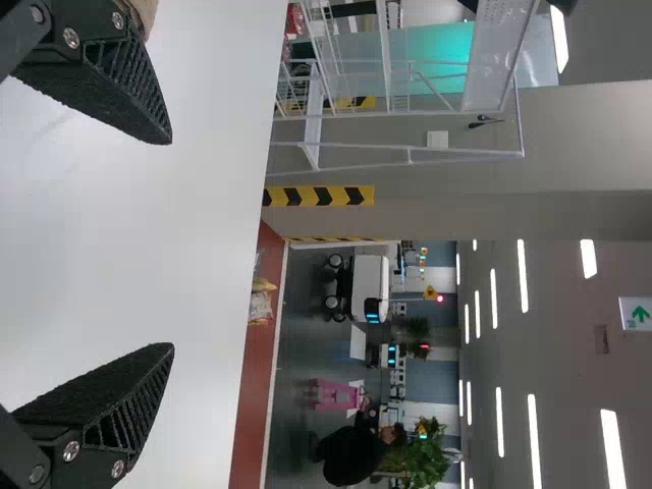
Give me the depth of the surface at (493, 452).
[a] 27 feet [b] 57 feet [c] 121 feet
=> a
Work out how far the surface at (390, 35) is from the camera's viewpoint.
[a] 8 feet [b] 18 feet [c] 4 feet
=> a
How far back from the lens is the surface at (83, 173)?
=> 1 foot
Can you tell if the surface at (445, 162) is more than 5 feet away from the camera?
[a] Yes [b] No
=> a
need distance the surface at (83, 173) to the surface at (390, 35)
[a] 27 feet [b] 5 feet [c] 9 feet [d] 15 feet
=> c
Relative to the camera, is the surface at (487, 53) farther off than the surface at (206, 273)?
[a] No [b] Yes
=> b
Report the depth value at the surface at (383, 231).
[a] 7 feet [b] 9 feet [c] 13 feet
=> b
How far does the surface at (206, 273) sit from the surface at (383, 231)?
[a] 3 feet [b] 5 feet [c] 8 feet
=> c
